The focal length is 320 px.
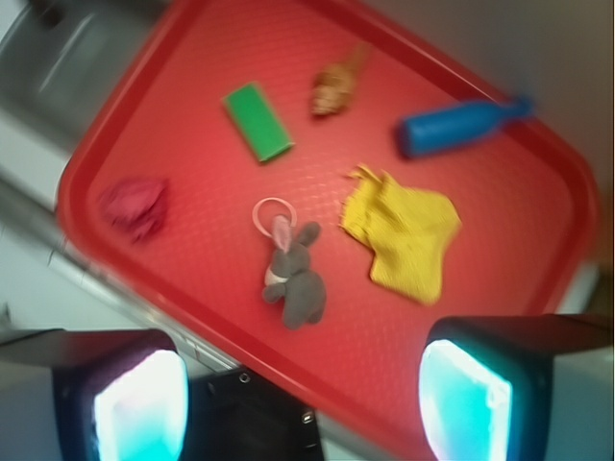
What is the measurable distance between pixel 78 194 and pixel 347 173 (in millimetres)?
227

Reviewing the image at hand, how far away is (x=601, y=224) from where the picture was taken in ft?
0.855

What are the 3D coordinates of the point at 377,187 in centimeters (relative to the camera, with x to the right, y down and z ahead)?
(6.9, -3.8, 25.6)

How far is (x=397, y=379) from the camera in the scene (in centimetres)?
26.7

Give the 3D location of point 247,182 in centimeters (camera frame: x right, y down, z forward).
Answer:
(-3.7, -4.3, 26.4)

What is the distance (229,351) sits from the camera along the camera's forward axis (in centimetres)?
25.2

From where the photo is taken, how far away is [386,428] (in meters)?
0.265

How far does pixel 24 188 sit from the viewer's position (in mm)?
262

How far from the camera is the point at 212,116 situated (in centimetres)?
26.3

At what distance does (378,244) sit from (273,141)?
11.6 centimetres

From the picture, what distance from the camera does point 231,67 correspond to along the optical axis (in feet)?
0.865

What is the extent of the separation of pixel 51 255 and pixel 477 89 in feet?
1.285

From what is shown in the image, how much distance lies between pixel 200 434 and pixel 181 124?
0.812ft

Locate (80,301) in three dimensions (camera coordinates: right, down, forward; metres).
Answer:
(-0.183, 0.057, 0.264)

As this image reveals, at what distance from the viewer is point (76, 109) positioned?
26.4 cm

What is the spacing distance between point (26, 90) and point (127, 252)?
0.586 feet

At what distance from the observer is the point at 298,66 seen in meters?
0.265

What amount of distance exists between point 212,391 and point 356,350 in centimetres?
12.2
